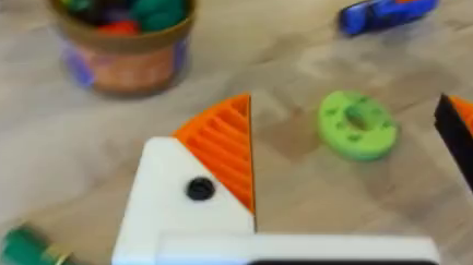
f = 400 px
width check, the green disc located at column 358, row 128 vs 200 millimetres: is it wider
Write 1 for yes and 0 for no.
0
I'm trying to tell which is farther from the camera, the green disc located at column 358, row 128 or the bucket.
The green disc
